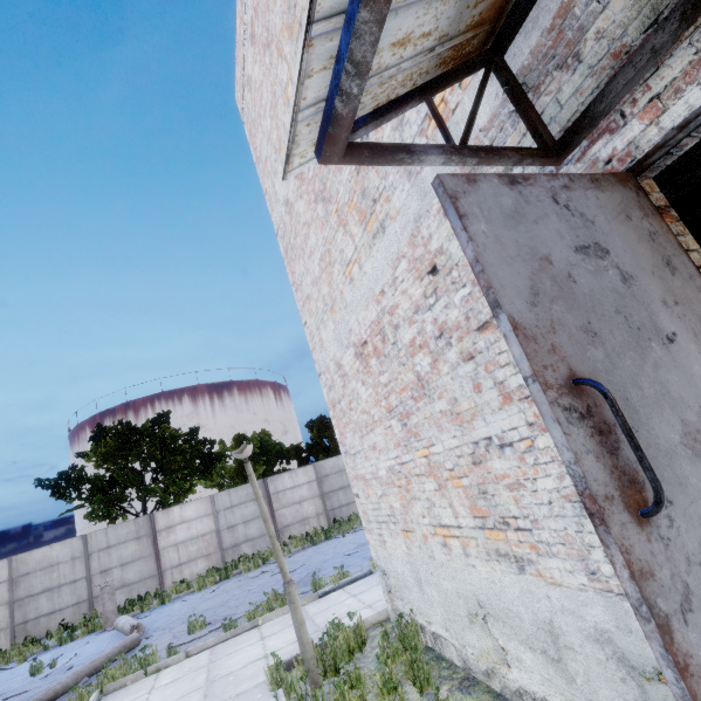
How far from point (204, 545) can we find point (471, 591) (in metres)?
19.3

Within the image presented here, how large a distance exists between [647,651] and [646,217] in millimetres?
2515

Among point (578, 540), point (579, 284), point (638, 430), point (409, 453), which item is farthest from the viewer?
point (409, 453)

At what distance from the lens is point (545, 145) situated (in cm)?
217

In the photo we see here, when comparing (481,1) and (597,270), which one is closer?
(597,270)

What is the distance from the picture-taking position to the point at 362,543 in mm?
13468

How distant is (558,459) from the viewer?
2579 mm

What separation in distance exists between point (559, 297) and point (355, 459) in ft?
18.2

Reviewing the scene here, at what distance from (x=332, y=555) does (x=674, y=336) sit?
563 inches

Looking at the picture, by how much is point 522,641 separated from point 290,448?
24.5 m

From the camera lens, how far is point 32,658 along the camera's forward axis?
1291 cm

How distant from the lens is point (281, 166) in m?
7.31

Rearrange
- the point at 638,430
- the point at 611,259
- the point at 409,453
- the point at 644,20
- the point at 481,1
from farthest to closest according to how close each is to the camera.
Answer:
the point at 409,453 > the point at 481,1 > the point at 644,20 > the point at 611,259 > the point at 638,430

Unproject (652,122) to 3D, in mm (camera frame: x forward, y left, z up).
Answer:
(1751, -1416, 1069)

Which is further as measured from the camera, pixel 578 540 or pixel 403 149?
pixel 578 540

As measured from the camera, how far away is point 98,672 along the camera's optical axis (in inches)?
350

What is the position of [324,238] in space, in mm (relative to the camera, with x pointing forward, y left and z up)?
(5881, 403, 1760)

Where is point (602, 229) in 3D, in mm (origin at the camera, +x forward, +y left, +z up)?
(1596, -1076, 514)

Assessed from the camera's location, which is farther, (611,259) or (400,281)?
(400,281)

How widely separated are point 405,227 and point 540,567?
320cm

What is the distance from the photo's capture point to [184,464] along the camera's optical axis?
71.6ft

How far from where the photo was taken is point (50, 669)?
10.5 metres

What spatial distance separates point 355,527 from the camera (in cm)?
1815
